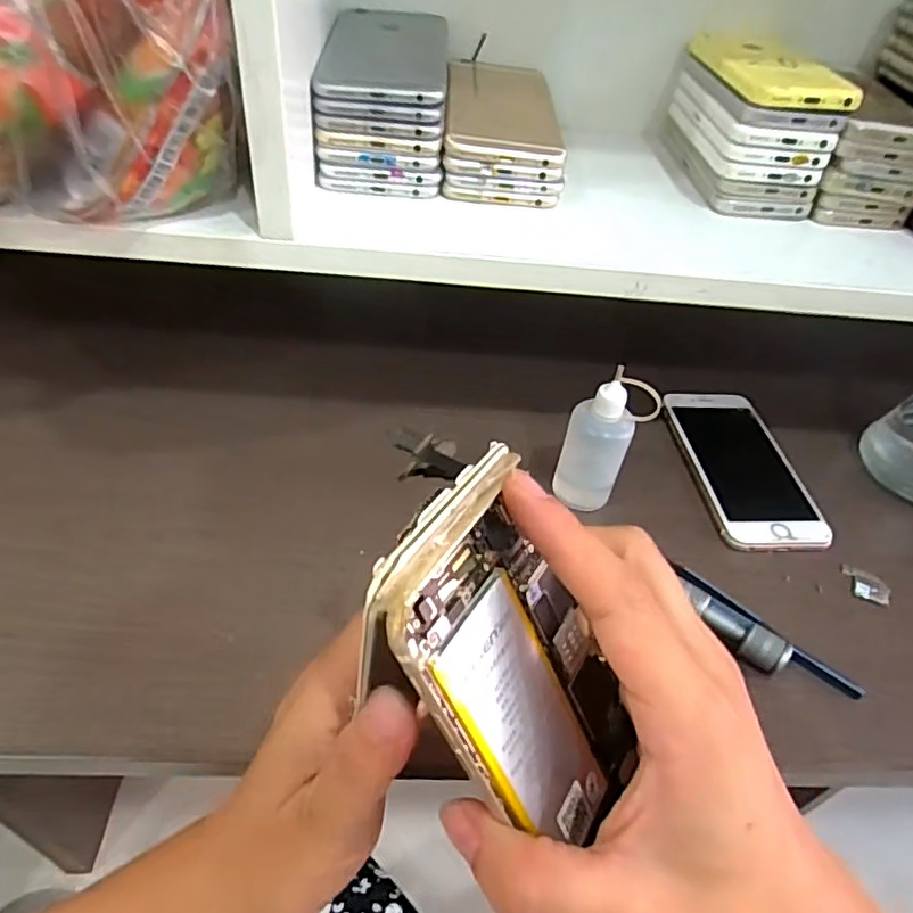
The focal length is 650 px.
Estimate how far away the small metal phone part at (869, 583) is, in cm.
36.6
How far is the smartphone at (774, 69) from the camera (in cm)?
37.3
